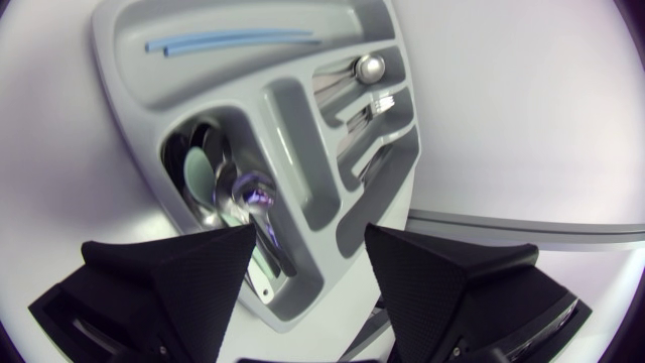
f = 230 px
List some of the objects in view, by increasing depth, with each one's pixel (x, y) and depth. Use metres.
- blue chopstick: [154, 44]; 0.105 m
- black utensil: [174, 152]; 0.111 m
- black utensil: [198, 134]; 0.123 m
- black utensil: [213, 143]; 0.130 m
- blue chopstick: [203, 45]; 0.132 m
- metal spoon: [254, 193]; 0.133 m
- white utensil handle: [259, 281]; 0.176 m
- gray cutlery tray: [331, 119]; 0.207 m
- metal spoon: [368, 69]; 0.289 m
- metal fork: [376, 108]; 0.326 m

